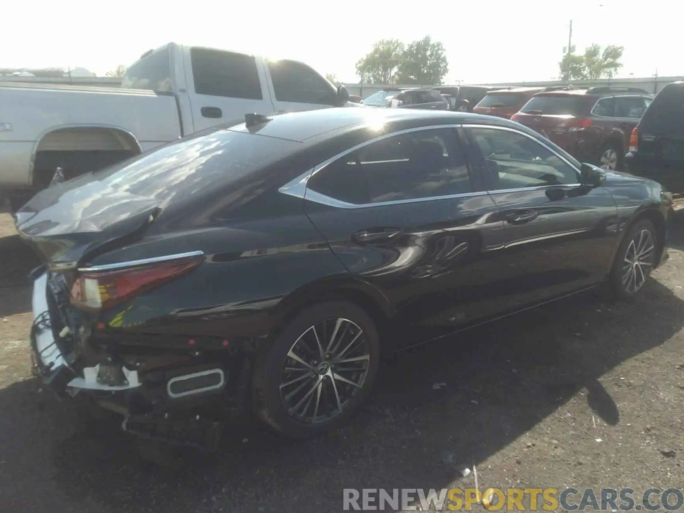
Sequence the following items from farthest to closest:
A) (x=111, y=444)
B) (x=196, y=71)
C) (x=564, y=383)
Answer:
1. (x=196, y=71)
2. (x=564, y=383)
3. (x=111, y=444)

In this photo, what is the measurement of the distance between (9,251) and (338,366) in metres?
4.84

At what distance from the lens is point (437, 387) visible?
3720 millimetres

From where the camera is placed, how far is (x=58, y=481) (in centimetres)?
280

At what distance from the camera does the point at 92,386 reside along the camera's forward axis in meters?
2.59

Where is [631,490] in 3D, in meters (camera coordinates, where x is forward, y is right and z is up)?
(2.82, 1.39, -1.12)

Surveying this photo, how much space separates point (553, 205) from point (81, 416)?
3293 mm

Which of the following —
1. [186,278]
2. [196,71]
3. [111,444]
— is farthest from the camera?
[196,71]

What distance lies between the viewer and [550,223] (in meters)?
4.15

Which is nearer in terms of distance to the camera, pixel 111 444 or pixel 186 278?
pixel 186 278

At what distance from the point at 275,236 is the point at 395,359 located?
1636mm

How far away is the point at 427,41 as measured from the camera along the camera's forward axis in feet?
244

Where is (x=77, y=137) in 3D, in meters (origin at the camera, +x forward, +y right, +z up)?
(5.81, -2.58, 1.16)

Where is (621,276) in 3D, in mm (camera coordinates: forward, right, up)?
(4943, 2354, -165)

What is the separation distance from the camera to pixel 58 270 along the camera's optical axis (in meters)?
2.63

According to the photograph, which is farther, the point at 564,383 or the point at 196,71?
the point at 196,71

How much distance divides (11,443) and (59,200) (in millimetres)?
1283

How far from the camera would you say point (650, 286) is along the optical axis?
18.2 ft

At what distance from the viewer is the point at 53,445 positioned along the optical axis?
3068mm

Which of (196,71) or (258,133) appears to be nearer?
(258,133)

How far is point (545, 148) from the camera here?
175 inches

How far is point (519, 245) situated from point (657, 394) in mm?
1245

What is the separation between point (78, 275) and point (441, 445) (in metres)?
1.98
